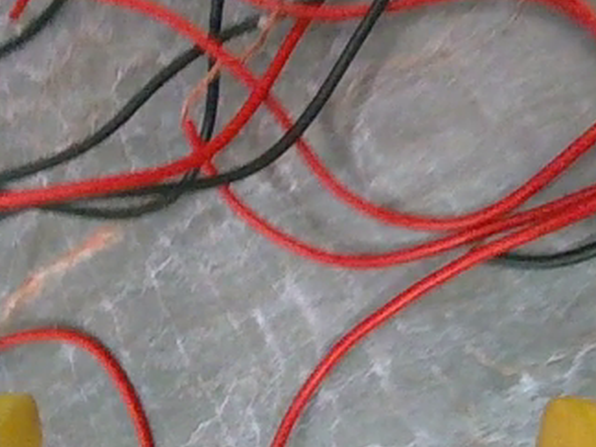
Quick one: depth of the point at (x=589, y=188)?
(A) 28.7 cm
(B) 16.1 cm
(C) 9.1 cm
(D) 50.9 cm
(B)
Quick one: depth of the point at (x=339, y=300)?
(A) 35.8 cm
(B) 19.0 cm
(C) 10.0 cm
(B)
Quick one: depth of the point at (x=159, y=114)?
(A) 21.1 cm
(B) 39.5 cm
(A)
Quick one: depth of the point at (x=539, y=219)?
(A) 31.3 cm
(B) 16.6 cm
(B)
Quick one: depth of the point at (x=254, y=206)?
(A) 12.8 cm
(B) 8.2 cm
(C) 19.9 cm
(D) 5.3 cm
(C)
